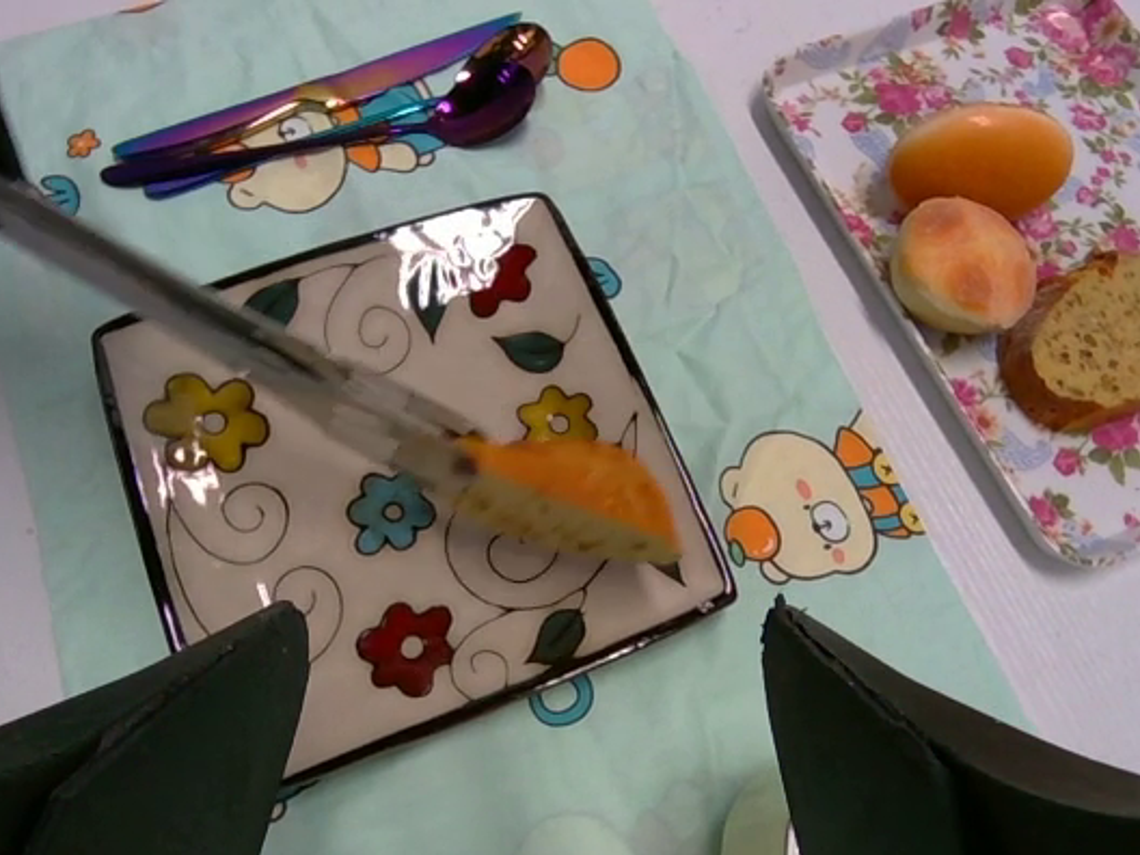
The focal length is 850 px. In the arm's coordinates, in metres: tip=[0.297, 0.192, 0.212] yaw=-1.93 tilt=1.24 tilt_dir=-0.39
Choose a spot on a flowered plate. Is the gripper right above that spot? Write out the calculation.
Flowered plate: pixel (437, 620)
Going straight down, the gripper lands at: (512, 741)
Offset right in the image ≈ -0.030 m
Offset up in the image ≈ 0.044 m
Image right, in the arm's axes = (cos(yaw), sin(yaw)) = (cos(-1.93), sin(-1.93)) = (-0.352, -0.936)
Image up, in the arm's axes = (-sin(yaw), cos(yaw)) = (0.936, -0.352)
Move = offset right · image right + offset up · image up = -0.030 · (-0.352, -0.936) + 0.044 · (0.936, -0.352) = (0.052, 0.013) m
Goal = tip + move = (0.297, 0.192) + (0.052, 0.013) = (0.349, 0.205) m
Distance to move = √(0.052² + 0.013²) = 0.054 m
Lined up (within 0.02 m)? 0.054 ≥ 0.02, so no
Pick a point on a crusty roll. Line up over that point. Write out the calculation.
Crusty roll: pixel (961, 260)
Going straight down, the gripper lands at: (512, 741)
Offset right in the image ≈ 0.186 m
Offset up in the image ≈ 0.199 m
Image right, in the arm's axes = (cos(yaw), sin(yaw)) = (cos(-1.93), sin(-1.93)) = (-0.352, -0.936)
Image up, in the arm's axes = (-sin(yaw), cos(yaw)) = (0.936, -0.352)
Move = offset right · image right + offset up · image up = 0.186 · (-0.352, -0.936) + 0.199 · (0.936, -0.352) = (0.121, -0.244) m
Goal = tip + move = (0.297, 0.192) + (0.121, -0.244) = (0.418, -0.052) m
Distance to move = √(0.121² + (-0.244)²) = 0.272 m
Lined up to begin with (within 0.02 m)? 0.272 ≥ 0.02, so no
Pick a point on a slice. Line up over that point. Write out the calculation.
Slice: pixel (1119, 333)
Going straight down, the gripper lands at: (512, 741)
Offset right in the image ≈ 0.268 m
Offset up in the image ≈ 0.180 m
Image right, in the arm's axes = (cos(yaw), sin(yaw)) = (cos(-1.93), sin(-1.93)) = (-0.352, -0.936)
Image up, in the arm's axes = (-sin(yaw), cos(yaw)) = (0.936, -0.352)
Move = offset right · image right + offset up · image up = 0.268 · (-0.352, -0.936) + 0.180 · (0.936, -0.352) = (0.074, -0.314) m
Goal = tip + move = (0.297, 0.192) + (0.074, -0.314) = (0.371, -0.122) m
Distance to move = √(0.074² + (-0.314)²) = 0.323 m
Lined up to begin with (within 0.02 m)? 0.323 ≥ 0.02, so no
